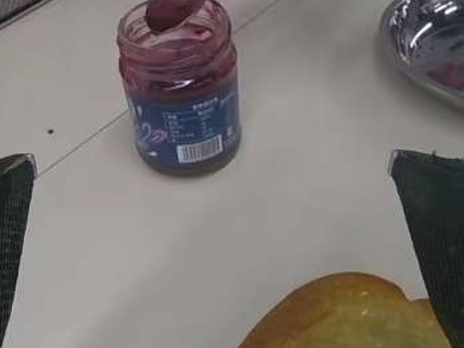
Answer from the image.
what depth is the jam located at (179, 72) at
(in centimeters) 23.5 centimeters
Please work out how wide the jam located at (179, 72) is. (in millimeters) 54 millimeters
